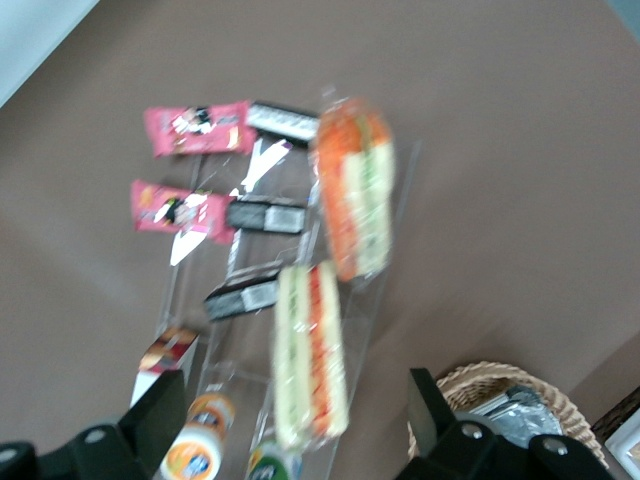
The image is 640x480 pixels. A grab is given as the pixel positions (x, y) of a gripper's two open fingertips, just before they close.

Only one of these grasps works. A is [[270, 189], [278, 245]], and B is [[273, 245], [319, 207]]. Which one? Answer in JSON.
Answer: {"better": "A", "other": "blocked"}

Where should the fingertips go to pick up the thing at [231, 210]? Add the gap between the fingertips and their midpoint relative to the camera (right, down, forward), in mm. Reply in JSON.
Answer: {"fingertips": [[267, 242], [272, 191]], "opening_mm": 52, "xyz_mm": [-55, -24, 390]}

